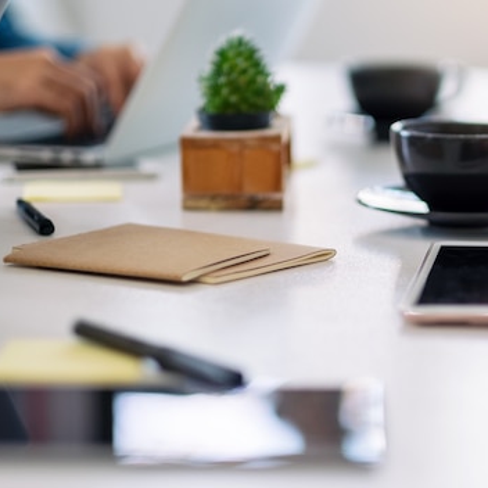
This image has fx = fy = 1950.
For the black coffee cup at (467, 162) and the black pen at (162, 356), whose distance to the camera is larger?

the black coffee cup

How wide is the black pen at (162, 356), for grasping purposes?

1.1 cm

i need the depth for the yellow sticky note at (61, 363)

108.8 cm

